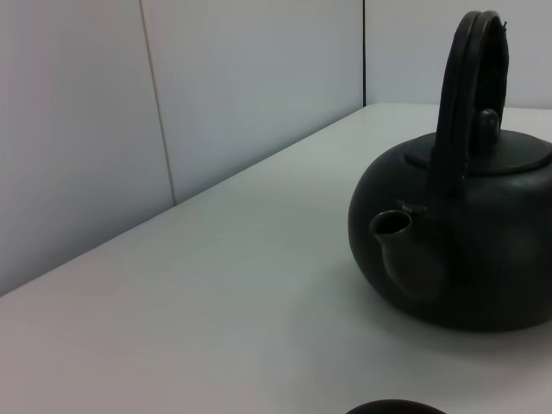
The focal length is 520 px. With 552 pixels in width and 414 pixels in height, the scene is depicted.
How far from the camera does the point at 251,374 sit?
0.874ft

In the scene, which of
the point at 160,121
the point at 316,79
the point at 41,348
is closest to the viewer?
the point at 41,348

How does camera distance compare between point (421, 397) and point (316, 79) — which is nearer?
point (421, 397)

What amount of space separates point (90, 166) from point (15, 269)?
0.305 feet

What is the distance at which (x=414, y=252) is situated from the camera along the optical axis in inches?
9.02

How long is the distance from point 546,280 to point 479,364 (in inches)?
2.02

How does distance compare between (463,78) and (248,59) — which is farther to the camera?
(248,59)

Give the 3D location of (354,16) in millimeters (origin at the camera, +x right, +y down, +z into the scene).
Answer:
(113, -259, 711)

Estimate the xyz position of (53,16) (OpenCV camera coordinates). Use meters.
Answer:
(-0.148, -0.132, 0.364)

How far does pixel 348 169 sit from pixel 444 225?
0.974ft

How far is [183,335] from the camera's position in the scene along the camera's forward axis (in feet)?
0.99

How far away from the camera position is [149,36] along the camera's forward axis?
1.424 feet

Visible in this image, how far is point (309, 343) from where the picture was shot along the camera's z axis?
28.5 centimetres

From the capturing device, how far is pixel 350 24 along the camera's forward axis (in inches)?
27.89

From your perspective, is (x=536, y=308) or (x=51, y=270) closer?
(x=536, y=308)

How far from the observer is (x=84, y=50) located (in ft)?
1.27

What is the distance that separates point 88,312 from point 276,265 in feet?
0.42

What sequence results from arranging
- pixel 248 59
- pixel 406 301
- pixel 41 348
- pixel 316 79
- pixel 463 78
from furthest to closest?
pixel 316 79 → pixel 248 59 → pixel 41 348 → pixel 406 301 → pixel 463 78

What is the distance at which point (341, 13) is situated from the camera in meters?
0.68

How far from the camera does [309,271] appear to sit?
356 millimetres

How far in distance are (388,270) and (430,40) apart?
21.68 inches

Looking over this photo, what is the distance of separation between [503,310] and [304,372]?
0.331ft

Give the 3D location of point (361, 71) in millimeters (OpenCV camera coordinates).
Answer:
(132, -200, 762)
